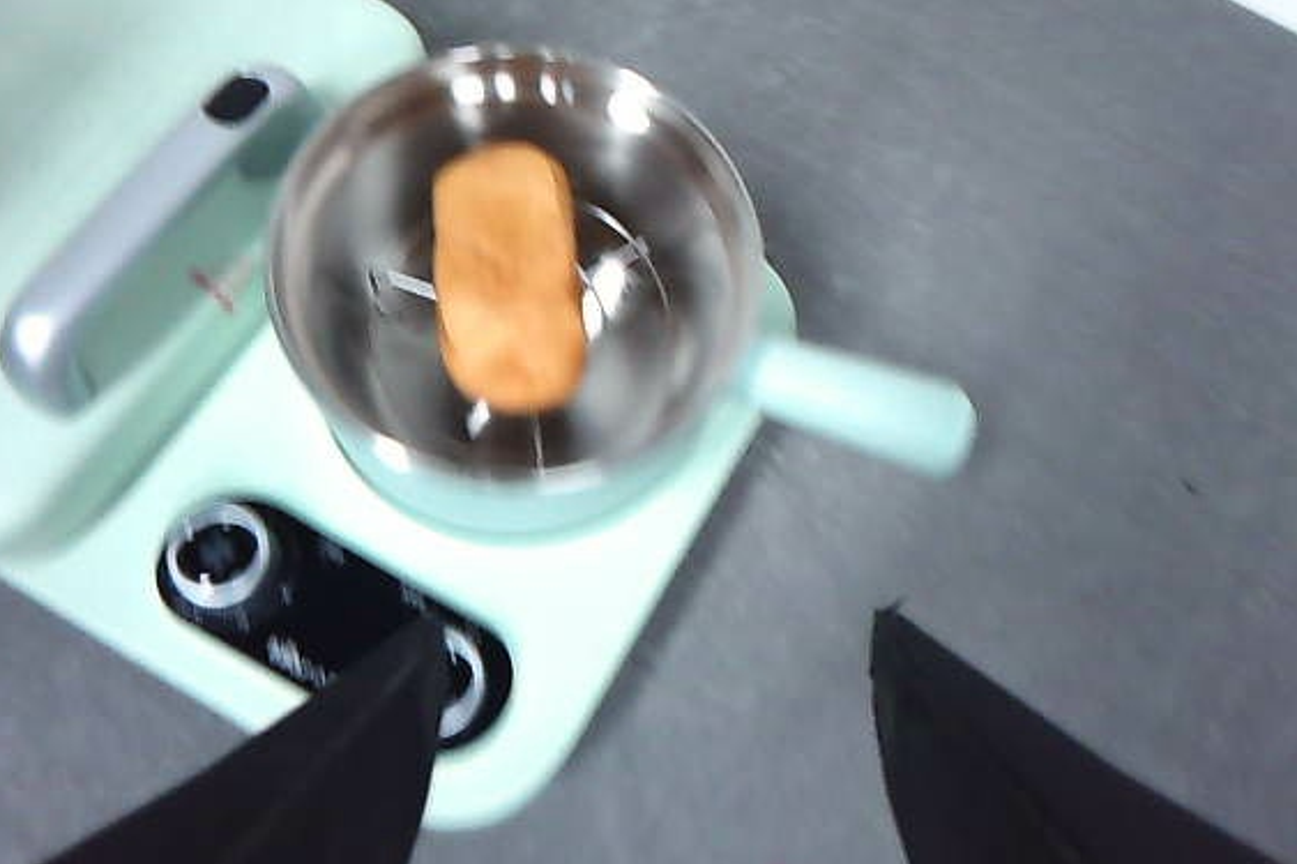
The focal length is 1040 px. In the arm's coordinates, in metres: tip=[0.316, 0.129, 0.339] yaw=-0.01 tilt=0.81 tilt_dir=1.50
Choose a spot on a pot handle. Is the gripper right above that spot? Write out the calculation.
Pot handle: at (906, 415)
Where the gripper would land: (597, 816)
Gap right in the picture ≈ 0.096 m
Gap up in the picture ≈ 0.119 m
Picture right, in the arm's axes = (cos(yaw), sin(yaw)) = (cos(-0.01), sin(-0.01)) = (1.000, -0.010)
Picture up, in the arm's axes = (-sin(yaw), cos(yaw)) = (0.010, 1.000)
Move = gap right * picture right + gap up * picture up = 0.096 * (1.000, -0.010) + 0.119 * (0.010, 1.000) = (0.097, 0.118) m
Target = tip + move = (0.316, 0.129) + (0.097, 0.118) = (0.413, 0.247) m
Length of the move = sqrt(0.097^2 + 0.118^2) = 0.153 m
Lined up (within 0.02 m)? 0.153 >= 0.02, so no
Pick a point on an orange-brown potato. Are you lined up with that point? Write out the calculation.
Orange-brown potato: at (512, 344)
Where the gripper would land: (597, 816)
Gap right in the picture ≈ -0.036 m
Gap up in the picture ≈ 0.131 m
Picture right, in the arm's axes = (cos(yaw), sin(yaw)) = (cos(-0.01), sin(-0.01)) = (1.000, -0.010)
Picture up, in the arm's axes = (-sin(yaw), cos(yaw)) = (0.010, 1.000)
Move = gap right * picture right + gap up * picture up = -0.036 * (1.000, -0.010) + 0.131 * (0.010, 1.000) = (-0.035, 0.131) m
Target = tip + move = (0.316, 0.129) + (-0.035, 0.131) = (0.281, 0.260) m
Length of the move = sqrt((-0.035)^2 + 0.131^2) = 0.136 m
Lined up (within 0.02 m)? 0.136 >= 0.02, so no
